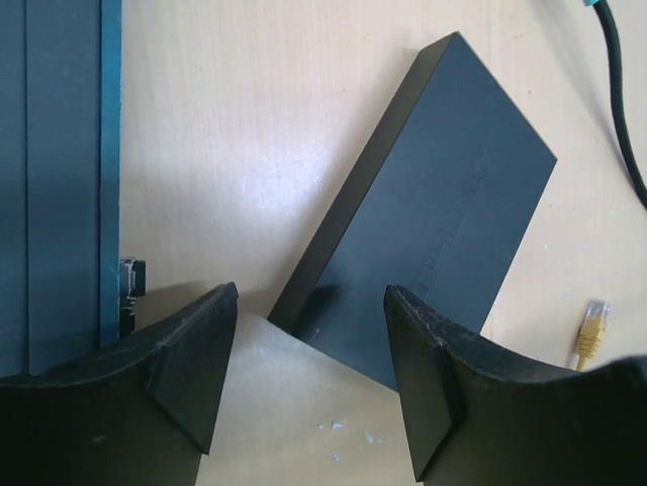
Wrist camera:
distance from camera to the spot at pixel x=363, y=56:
18.6 centimetres
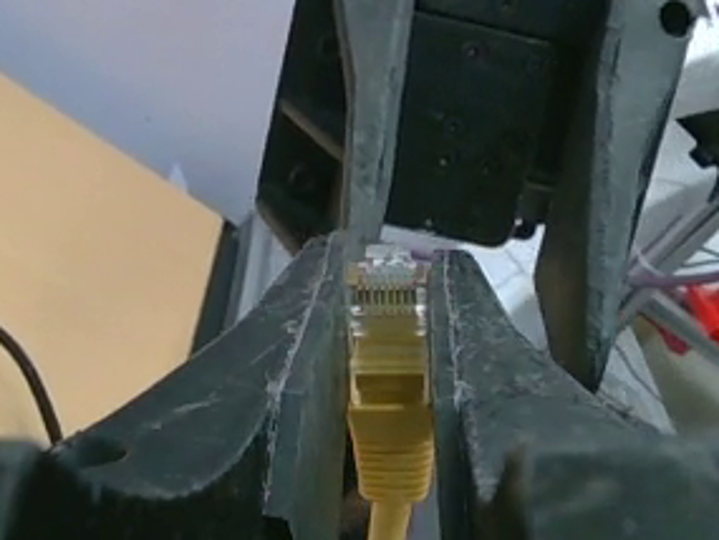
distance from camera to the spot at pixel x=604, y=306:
16.1 centimetres
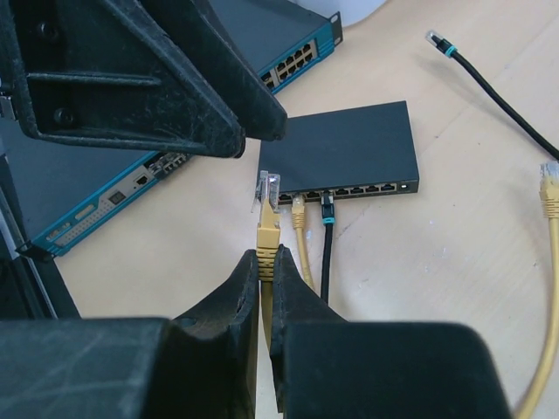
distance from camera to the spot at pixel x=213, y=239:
36.5 centimetres
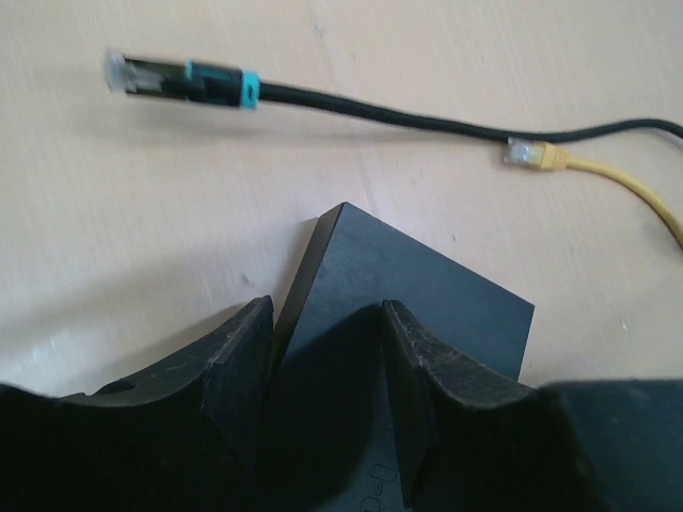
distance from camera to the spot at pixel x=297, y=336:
13.0 centimetres
